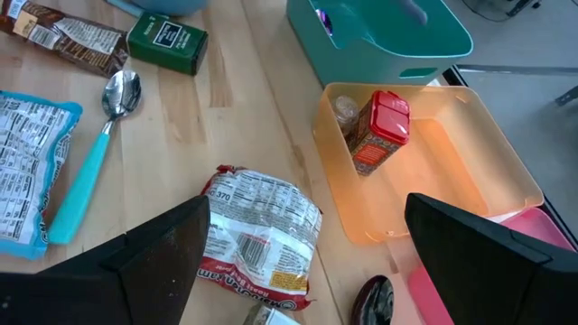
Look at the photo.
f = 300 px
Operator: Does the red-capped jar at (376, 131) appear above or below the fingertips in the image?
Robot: Above
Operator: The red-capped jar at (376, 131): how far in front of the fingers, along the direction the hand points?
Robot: Approx. 20.6 centimetres
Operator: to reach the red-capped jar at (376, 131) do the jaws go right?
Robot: Yes
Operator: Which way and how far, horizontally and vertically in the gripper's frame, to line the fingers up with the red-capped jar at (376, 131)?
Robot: Right 8.2 centimetres, then down 2.5 centimetres
